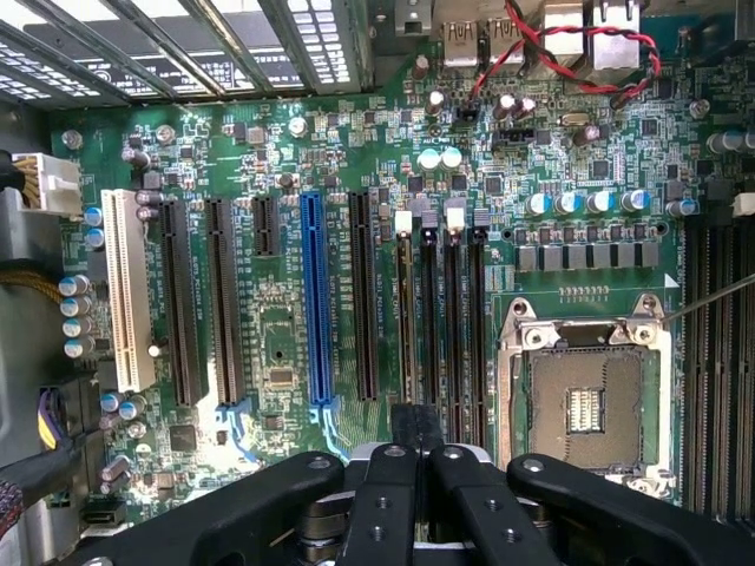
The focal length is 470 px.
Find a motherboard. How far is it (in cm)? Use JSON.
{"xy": [304, 265], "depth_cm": 20.1}
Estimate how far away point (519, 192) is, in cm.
20.1
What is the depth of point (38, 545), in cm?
20.5
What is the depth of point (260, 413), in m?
0.213
